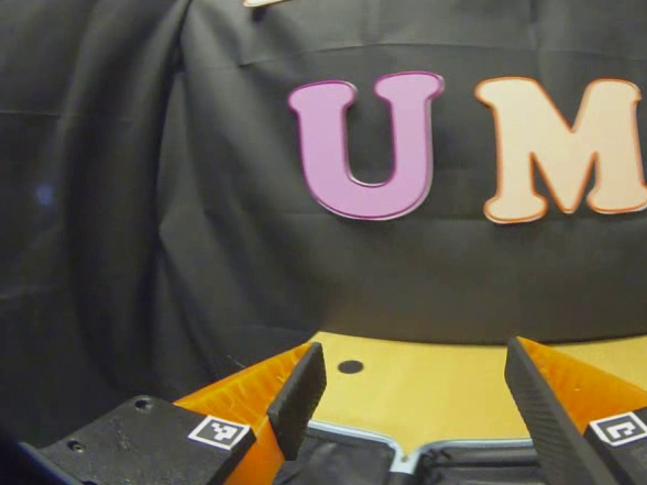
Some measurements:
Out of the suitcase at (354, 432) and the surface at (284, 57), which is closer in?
The suitcase at (354, 432).
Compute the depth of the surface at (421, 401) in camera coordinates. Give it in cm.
53.6 centimetres.
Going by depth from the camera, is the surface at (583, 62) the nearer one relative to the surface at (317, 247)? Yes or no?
Yes.
